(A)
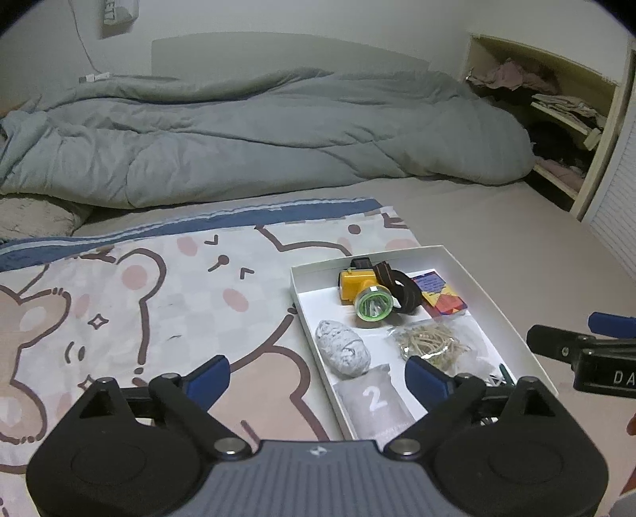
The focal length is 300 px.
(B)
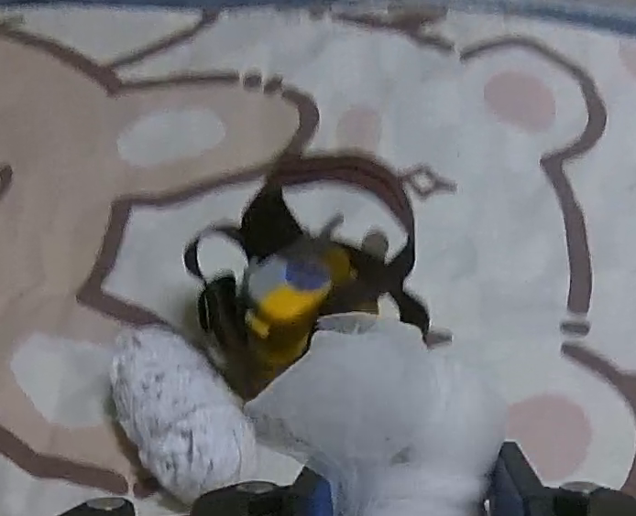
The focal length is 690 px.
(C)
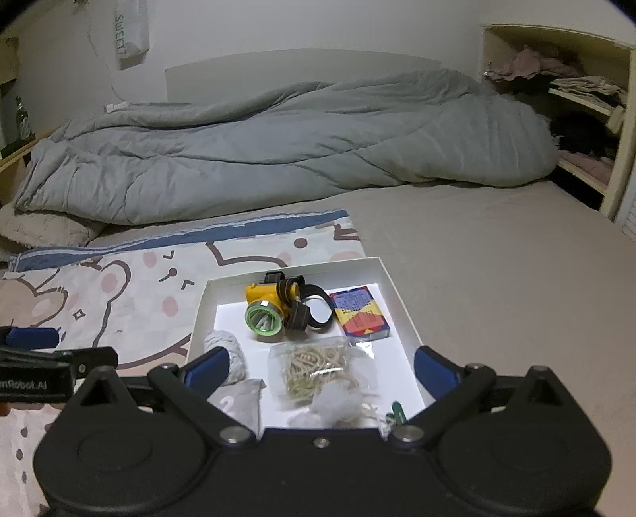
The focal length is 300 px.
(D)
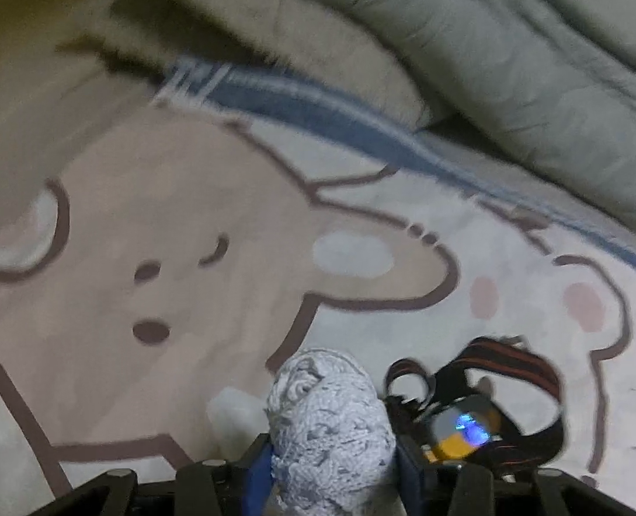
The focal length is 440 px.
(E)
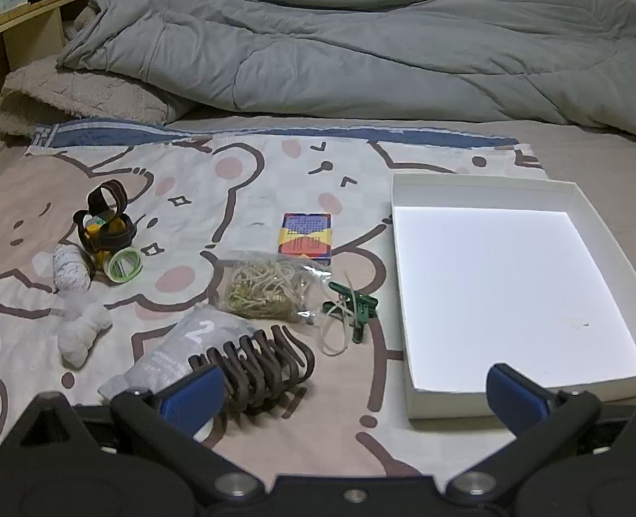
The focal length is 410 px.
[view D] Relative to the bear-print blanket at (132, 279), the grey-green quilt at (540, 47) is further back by 228mm.
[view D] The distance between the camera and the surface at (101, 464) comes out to 191mm.
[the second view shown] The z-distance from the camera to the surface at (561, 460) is 265mm.
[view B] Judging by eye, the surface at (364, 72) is 426mm from the camera.
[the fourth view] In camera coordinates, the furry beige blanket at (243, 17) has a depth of 428mm.
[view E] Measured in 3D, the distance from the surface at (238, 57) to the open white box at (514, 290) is 685mm.
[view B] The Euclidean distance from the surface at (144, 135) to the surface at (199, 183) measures 55mm.
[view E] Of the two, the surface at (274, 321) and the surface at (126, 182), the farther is the surface at (126, 182).
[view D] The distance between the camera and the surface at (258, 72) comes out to 454mm.
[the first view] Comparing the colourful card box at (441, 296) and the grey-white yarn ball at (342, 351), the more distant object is the colourful card box.
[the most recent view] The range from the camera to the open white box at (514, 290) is 410mm.
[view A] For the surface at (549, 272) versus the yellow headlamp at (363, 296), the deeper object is the surface at (549, 272).
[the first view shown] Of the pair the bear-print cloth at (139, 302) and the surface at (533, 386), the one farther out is the bear-print cloth at (139, 302).
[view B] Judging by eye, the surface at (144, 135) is 400mm from the camera.
